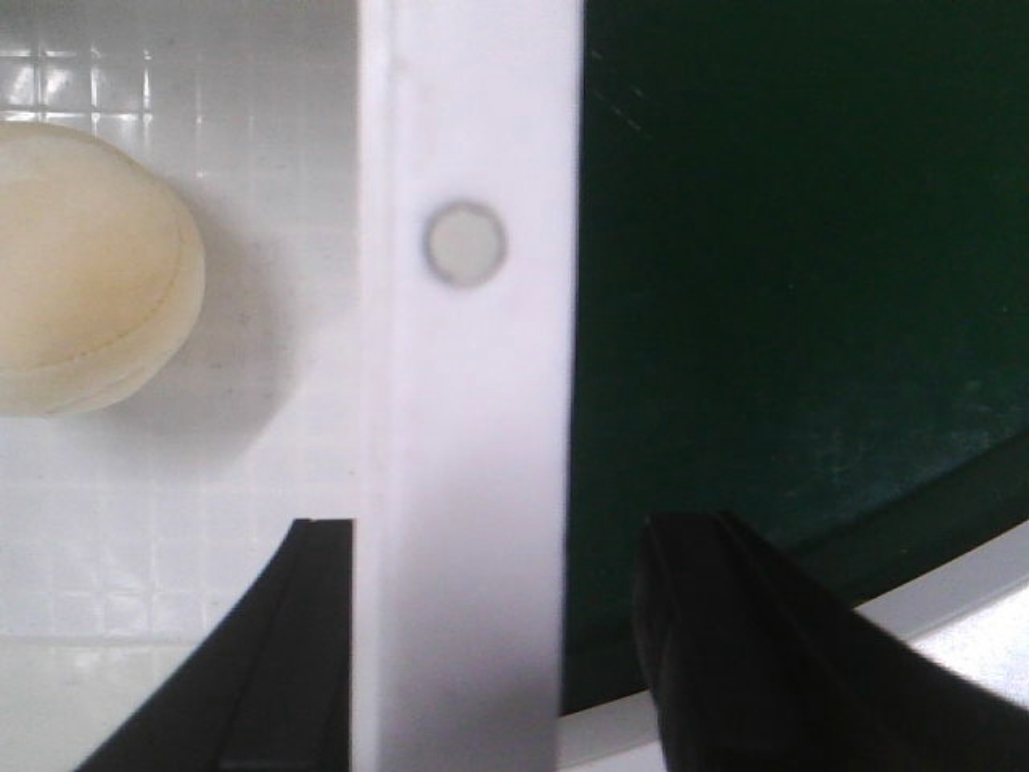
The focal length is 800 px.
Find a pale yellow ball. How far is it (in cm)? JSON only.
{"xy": [87, 274], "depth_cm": 21.1}
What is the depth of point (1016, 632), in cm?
27.7
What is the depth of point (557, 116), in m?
0.060
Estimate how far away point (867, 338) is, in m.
0.283
